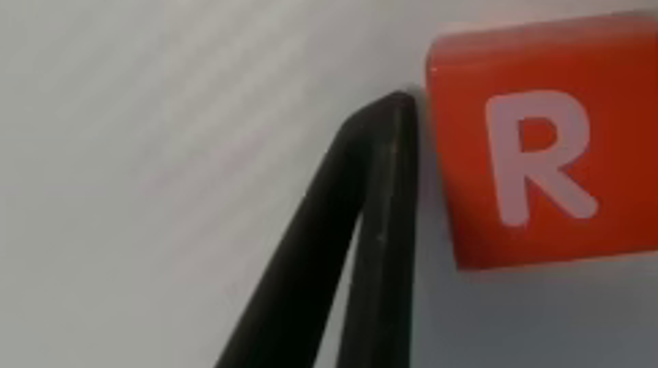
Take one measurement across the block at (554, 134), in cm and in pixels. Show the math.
True size ≈ 3.1 cm
Edges: (542, 23), (569, 258)
Size in pixels = sqrt((569 - 542)^2 + (258 - 23)^2) = 237 px
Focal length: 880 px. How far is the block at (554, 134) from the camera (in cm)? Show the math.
Distance = focal length * true size / size in pixels = 880 * 3.1 / 237 = 11.5 cm
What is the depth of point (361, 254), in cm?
9.5
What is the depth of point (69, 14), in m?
0.122
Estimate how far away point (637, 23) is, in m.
0.113
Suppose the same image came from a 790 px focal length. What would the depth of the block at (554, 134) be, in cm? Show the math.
Distance = focal length * true size / size in pixels = 790 * 3.1 / 237 = 10.3 cm
